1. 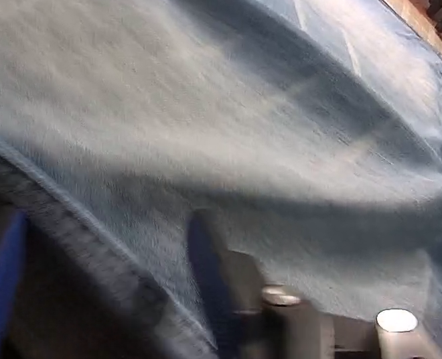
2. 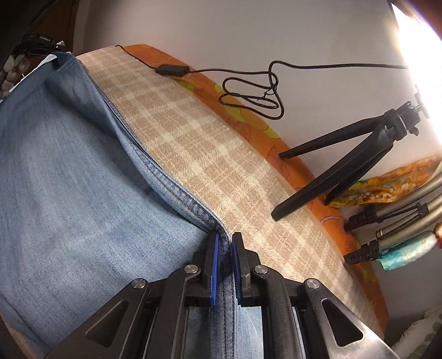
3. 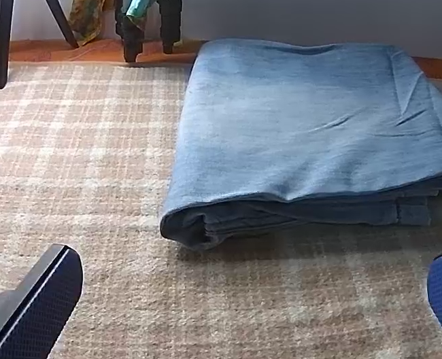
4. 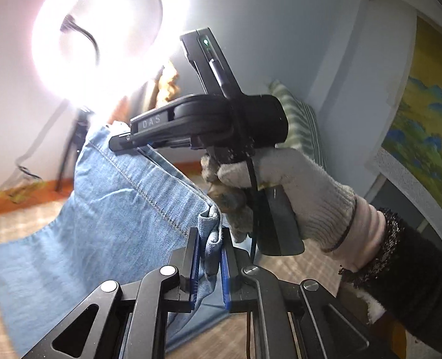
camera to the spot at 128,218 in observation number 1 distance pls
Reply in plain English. Somewhere near 5.5 inches.
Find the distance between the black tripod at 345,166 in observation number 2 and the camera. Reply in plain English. Its depth is about 4.5 inches.
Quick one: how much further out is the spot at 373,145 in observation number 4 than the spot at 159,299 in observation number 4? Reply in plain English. Around 22.0 inches, I think.
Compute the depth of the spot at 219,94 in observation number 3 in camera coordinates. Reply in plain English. Roughly 15.0 inches from the viewpoint.
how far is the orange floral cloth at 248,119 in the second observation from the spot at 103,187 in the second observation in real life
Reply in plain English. They're about 8.3 inches apart.
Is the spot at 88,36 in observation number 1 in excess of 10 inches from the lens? no
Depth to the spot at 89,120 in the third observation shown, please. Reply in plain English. I'd estimate 15.6 inches.
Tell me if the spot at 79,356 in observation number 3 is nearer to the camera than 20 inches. yes
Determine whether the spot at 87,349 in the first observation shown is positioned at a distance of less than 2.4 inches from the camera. no
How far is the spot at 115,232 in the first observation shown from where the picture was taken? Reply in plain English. It's roughly 5.3 inches from the lens.
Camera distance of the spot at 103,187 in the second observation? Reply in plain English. 3.9 inches from the camera.
